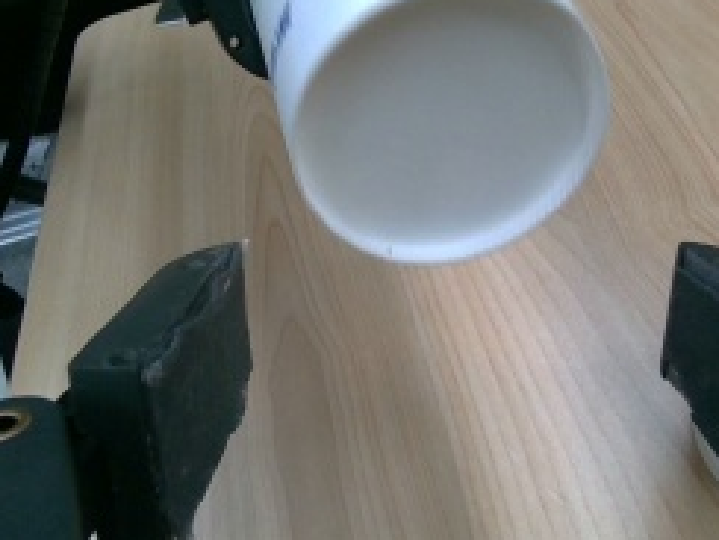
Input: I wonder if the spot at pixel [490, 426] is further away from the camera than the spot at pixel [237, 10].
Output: yes
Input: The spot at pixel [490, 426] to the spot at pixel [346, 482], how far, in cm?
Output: 5.5
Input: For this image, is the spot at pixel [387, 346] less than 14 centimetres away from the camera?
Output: no
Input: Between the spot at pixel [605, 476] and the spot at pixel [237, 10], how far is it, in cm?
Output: 18.0
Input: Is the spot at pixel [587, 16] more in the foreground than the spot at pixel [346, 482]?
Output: no
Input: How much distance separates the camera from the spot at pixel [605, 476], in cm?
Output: 20.9
